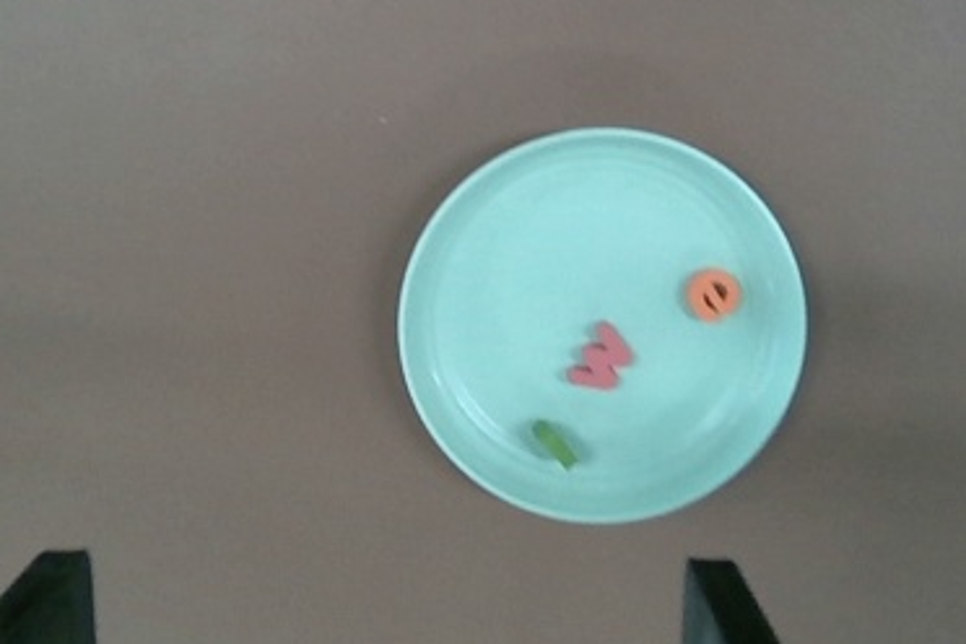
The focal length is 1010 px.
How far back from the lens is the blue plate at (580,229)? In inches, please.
The distance from the camera to the blue plate at (580,229) is 19.9 inches.
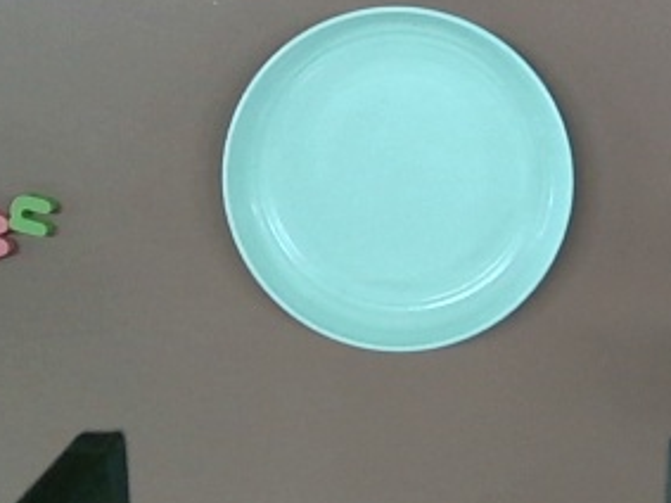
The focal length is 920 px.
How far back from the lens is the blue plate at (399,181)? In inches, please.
The distance from the camera to the blue plate at (399,181) is 21.3 inches.
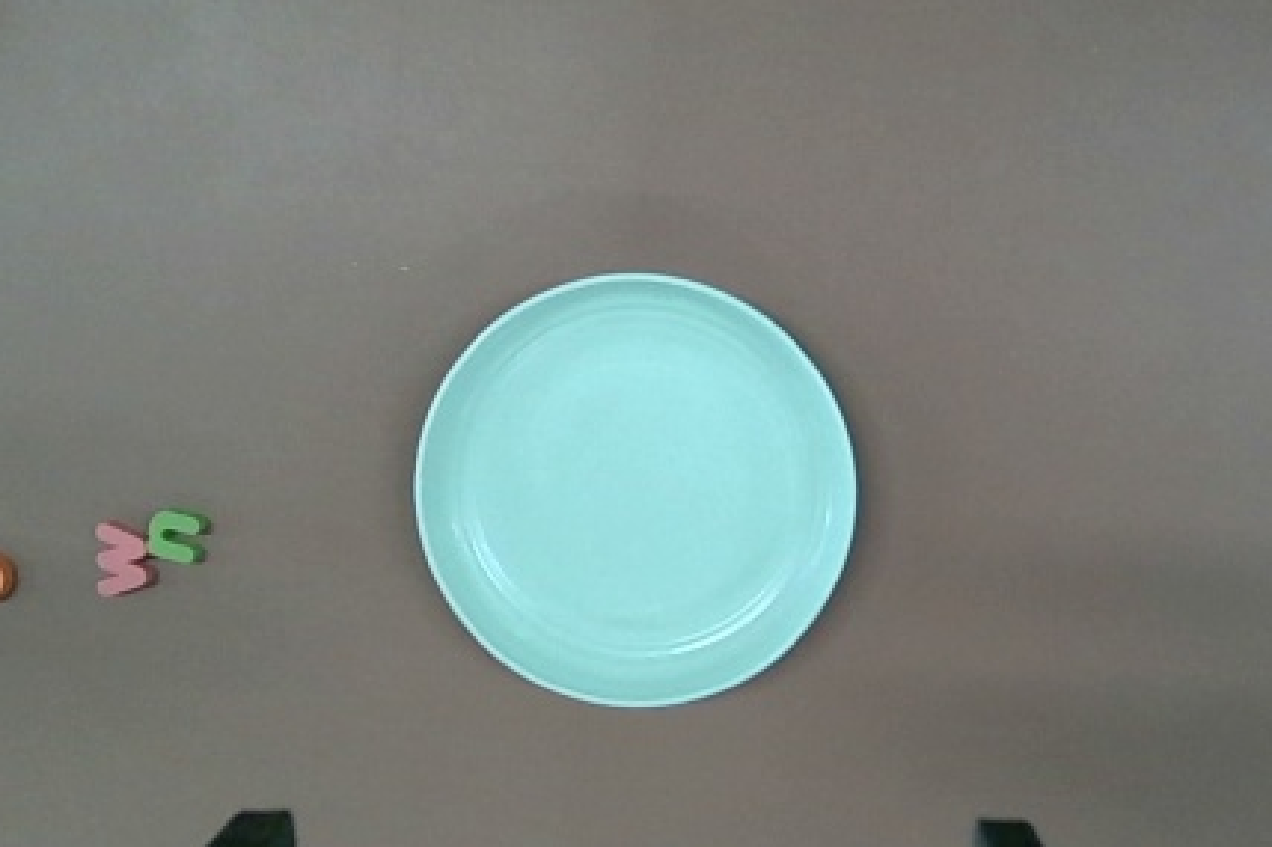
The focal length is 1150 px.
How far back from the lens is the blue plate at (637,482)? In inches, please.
The distance from the camera to the blue plate at (637,482) is 21.2 inches.
